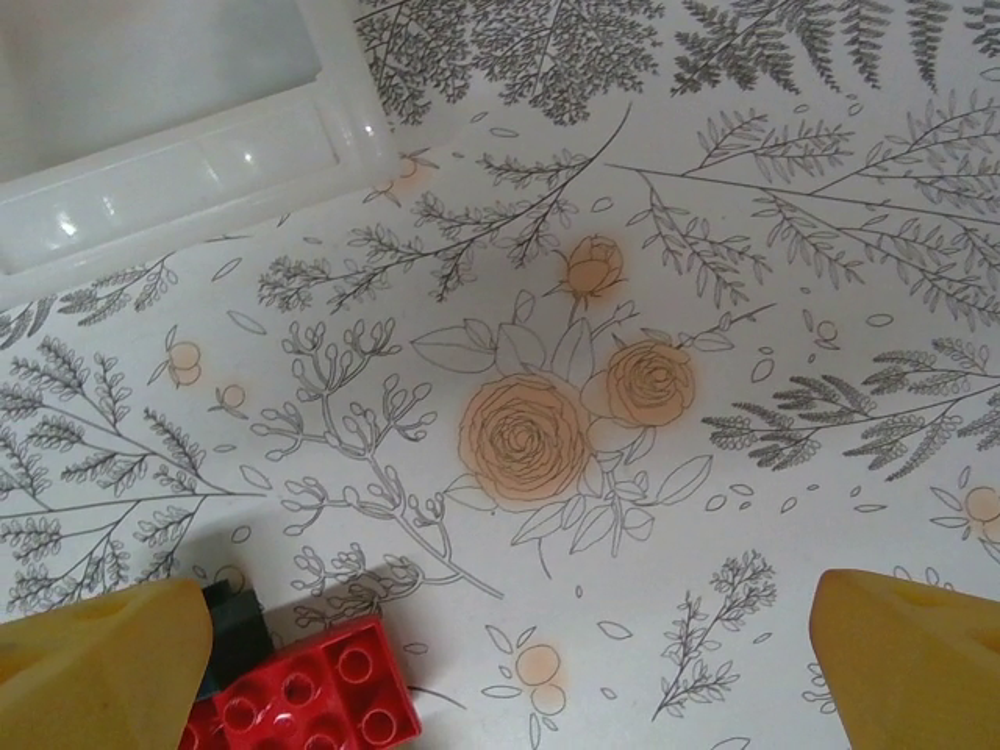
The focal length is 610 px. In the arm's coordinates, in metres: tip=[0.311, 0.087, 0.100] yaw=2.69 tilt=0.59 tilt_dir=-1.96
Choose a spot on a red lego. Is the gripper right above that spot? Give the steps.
Red lego: at (332, 691)
Spot straight below the gripper: (522, 540)
Error right in the picture ~ -0.051 m
Error up in the picture ~ -0.036 m
Picture right, in the arm's axes = (cos(yaw), sin(yaw)) = (cos(2.69), sin(2.69)) = (-0.900, 0.436)
Picture up, in the arm's axes = (-sin(yaw), cos(yaw)) = (-0.436, -0.900)
Move = error right * picture right + error up * picture up = -0.051 * (-0.900, 0.436) + (-0.036) * (-0.436, -0.900) = (0.062, 0.010) m
New position = tip + move = (0.311, 0.087) + (0.062, 0.010) = (0.373, 0.097) m
Distance to move = sqrt(0.062**2 + 0.010**2) = 0.063 m
Lined up (within 0.02 m)? 0.063 >= 0.02, so no
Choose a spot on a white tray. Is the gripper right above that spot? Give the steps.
White tray: at (252, 125)
Spot straight below the gripper: (522, 540)
Error right in the picture ~ -0.064 m
Error up in the picture ~ 0.106 m
Picture right, in the arm's axes = (cos(yaw), sin(yaw)) = (cos(2.69), sin(2.69)) = (-0.900, 0.436)
Picture up, in the arm's axes = (-sin(yaw), cos(yaw)) = (-0.436, -0.900)
Move = error right * picture right + error up * picture up = -0.064 * (-0.900, 0.436) + 0.106 * (-0.436, -0.900) = (0.011, -0.123) m
New position = tip + move = (0.311, 0.087) + (0.011, -0.123) = (0.322, -0.036) m
Distance to move = sqrt(0.011**2 + (-0.123)**2) = 0.123 m
Lined up (within 0.02 m)? 0.123 >= 0.02, so no
